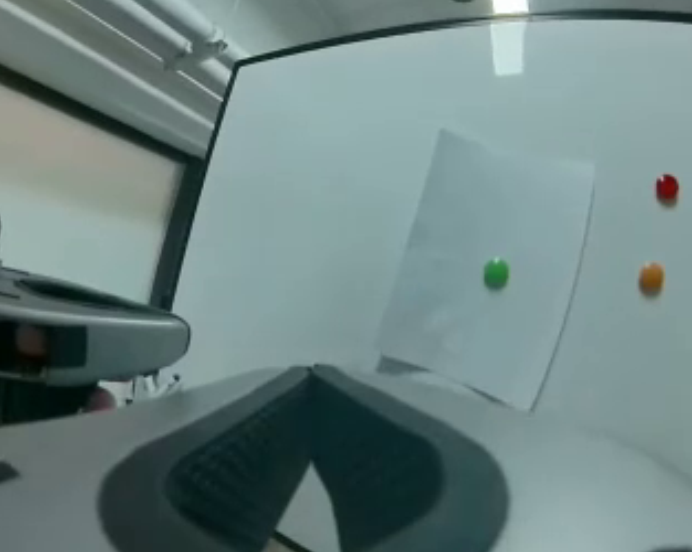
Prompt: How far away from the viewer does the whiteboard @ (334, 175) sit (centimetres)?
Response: 52.1

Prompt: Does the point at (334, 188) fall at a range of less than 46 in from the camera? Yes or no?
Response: Yes.

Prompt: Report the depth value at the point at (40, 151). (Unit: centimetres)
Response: 110.8

